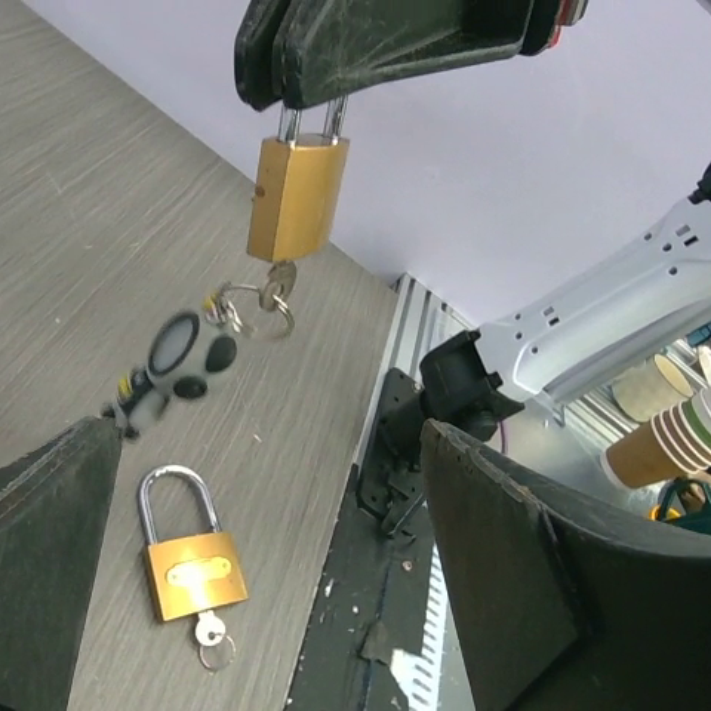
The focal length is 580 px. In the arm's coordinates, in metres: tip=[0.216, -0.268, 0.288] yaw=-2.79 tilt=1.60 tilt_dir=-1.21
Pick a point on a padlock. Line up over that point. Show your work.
Padlock: pixel (194, 571)
Where the gripper would land: (32, 671)
Offset right in the image ≈ 0.086 m
Offset up in the image ≈ 0.070 m
Image right, in the arm's axes = (cos(yaw), sin(yaw)) = (cos(-2.79), sin(-2.79)) = (-0.939, -0.344)
Image up, in the arm's axes = (-sin(yaw), cos(yaw)) = (0.344, -0.939)
Move = offset right × image right + offset up × image up = 0.086 × (-0.939, -0.344) + 0.070 × (0.344, -0.939) = (-0.057, -0.095) m
Target = tip + move = (0.216, -0.268) + (-0.057, -0.095) = (0.159, -0.363) m
Length of the move = √((-0.057)² + (-0.095)²) = 0.111 m
Already lined up (within 0.02 m)? 0.111 ≥ 0.02, so no
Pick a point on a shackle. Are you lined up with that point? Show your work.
Shackle: pixel (171, 470)
Where the gripper would land: (32, 671)
Offset right in the image ≈ 0.064 m
Offset up in the image ≈ 0.145 m
Image right, in the arm's axes = (cos(yaw), sin(yaw)) = (cos(-2.79), sin(-2.79)) = (-0.939, -0.344)
Image up, in the arm's axes = (-sin(yaw), cos(yaw)) = (0.344, -0.939)
Move = offset right × image right + offset up × image up = 0.064 × (-0.939, -0.344) + 0.145 × (0.344, -0.939) = (-0.010, -0.158) m
Target = tip + move = (0.216, -0.268) + (-0.010, -0.158) = (0.206, -0.426) m
Length of the move = √((-0.010)² + (-0.158)²) = 0.158 m
Lined up (within 0.02 m)? 0.158 ≥ 0.02, so no
